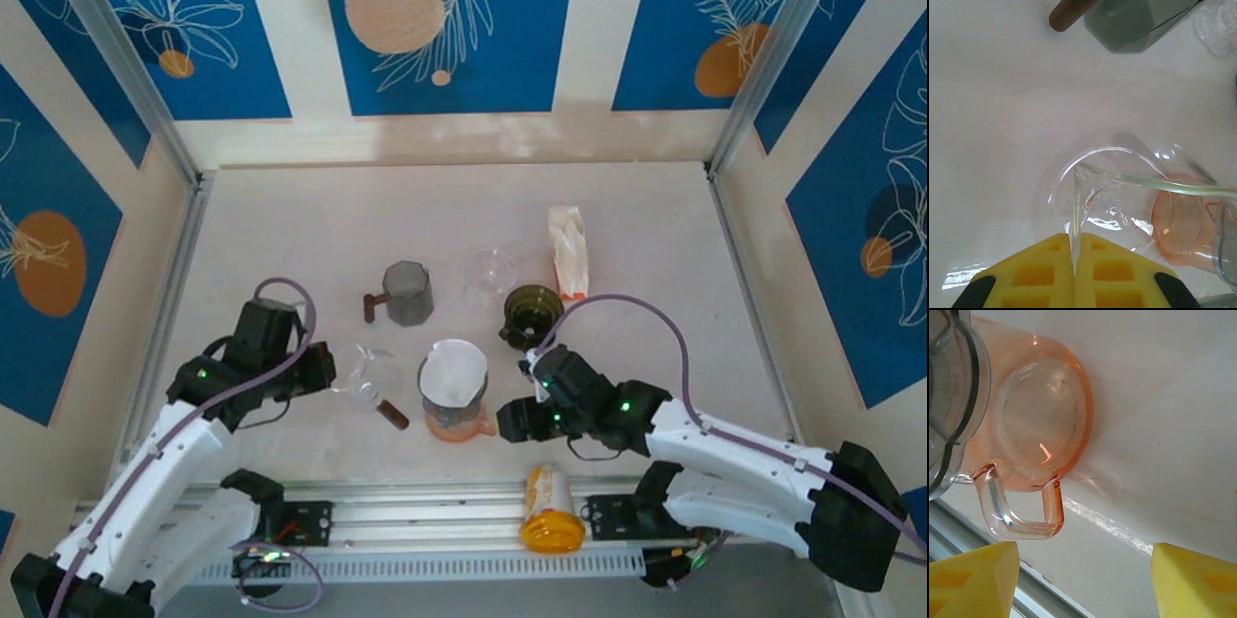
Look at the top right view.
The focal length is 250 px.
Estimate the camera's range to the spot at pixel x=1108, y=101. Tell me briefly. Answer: The spot at pixel x=1108, y=101 lies at roughly 26.2 cm from the camera.
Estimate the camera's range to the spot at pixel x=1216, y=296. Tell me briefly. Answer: The spot at pixel x=1216, y=296 lies at roughly 32.0 cm from the camera.
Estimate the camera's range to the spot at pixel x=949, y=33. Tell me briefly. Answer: The spot at pixel x=949, y=33 lies at roughly 20.1 cm from the camera.
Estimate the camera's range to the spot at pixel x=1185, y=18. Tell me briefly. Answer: The spot at pixel x=1185, y=18 lies at roughly 30.8 cm from the camera.
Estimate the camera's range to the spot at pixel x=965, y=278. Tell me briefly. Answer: The spot at pixel x=965, y=278 lies at roughly 20.3 cm from the camera.
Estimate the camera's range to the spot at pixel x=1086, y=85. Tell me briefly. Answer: The spot at pixel x=1086, y=85 lies at roughly 25.1 cm from the camera.
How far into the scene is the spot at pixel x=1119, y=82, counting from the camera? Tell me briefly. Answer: The camera is separated from the spot at pixel x=1119, y=82 by 26.7 cm.
